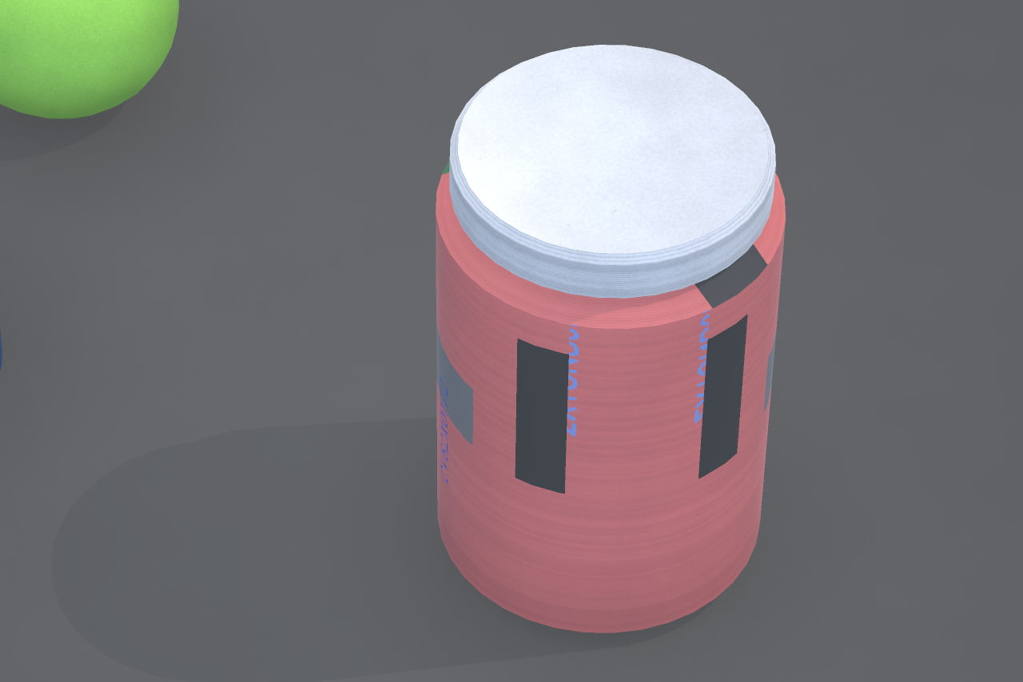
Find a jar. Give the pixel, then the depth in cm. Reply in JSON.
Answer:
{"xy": [605, 336], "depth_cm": 91.8}

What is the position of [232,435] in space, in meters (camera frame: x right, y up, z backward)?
(-0.078, -0.026, -1.055)

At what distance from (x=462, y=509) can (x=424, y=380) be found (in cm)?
8.5

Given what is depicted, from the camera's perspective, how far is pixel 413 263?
110.4 centimetres

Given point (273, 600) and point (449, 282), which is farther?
point (273, 600)

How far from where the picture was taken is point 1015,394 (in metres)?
1.07

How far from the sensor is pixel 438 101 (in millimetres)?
1155

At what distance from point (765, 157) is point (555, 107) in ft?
0.18

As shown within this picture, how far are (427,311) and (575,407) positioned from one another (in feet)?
0.53

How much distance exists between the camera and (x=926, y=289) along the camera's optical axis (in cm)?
109.9

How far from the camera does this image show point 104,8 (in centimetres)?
110.4

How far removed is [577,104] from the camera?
0.94 meters

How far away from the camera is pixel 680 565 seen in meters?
0.99

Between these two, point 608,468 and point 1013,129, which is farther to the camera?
point 1013,129

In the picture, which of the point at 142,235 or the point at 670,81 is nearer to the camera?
the point at 670,81

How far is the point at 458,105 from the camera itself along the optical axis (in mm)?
1153

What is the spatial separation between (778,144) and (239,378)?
0.613 feet

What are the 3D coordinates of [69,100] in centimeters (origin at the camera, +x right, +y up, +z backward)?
(-13.1, 7.1, -111.7)
